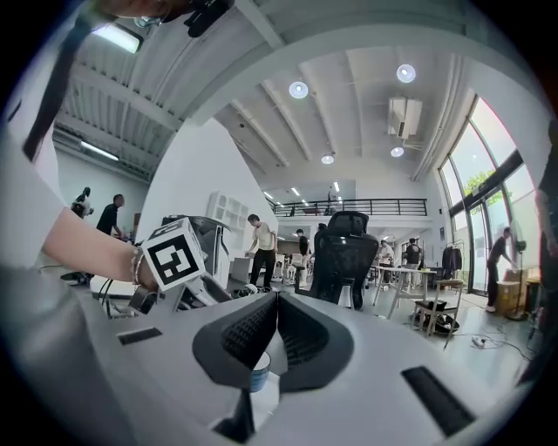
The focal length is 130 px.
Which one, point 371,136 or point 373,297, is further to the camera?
point 371,136

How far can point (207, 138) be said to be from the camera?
185.9 centimetres

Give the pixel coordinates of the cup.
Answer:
(259, 370)

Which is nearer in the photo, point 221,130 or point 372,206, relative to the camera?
point 221,130

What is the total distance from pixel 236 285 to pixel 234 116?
5.746 meters

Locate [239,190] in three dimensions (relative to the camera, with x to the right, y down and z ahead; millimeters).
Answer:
(-1005, -881, 3115)

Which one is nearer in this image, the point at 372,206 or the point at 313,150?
the point at 372,206

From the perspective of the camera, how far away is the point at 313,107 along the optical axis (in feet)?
12.380

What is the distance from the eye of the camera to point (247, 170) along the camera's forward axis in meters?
3.328

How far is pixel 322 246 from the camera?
0.850 metres

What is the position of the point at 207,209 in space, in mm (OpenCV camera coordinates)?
(-1454, -326, 2416)

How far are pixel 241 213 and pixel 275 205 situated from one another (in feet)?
12.570

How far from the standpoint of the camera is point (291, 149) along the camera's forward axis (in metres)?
5.838

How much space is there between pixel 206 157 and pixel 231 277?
2747 millimetres

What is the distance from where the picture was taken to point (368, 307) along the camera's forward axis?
1910mm

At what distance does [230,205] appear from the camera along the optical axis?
2.840 meters

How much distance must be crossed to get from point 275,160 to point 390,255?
650.0 centimetres

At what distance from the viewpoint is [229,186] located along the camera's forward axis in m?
2.823
